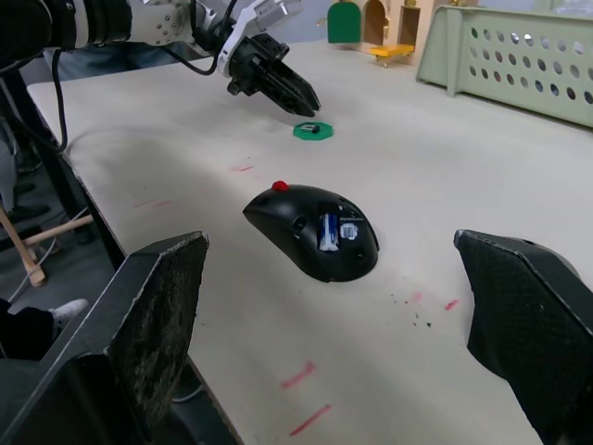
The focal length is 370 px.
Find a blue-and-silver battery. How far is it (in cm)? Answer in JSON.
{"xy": [328, 222], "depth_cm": 23.9}
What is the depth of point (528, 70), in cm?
44.6
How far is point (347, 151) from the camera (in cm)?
38.5
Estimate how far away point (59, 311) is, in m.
1.09
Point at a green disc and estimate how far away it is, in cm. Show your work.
Location: (309, 130)
Endpoints: (294, 131), (333, 131)
Span in pixels = 333 - 294 = 39 px
Actual span: about 4.5 cm
Depth = focal length * actual span / span in pixels = 370 * 4.5 / 39 = 42.7 cm
